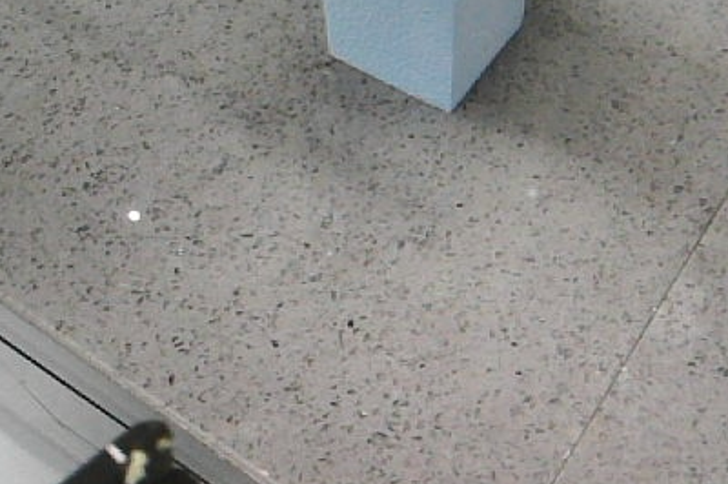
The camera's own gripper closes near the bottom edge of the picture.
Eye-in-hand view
hand-frame displacement to the block at (421, 22): left: 14 mm; up: 28 mm; forward: 235 mm
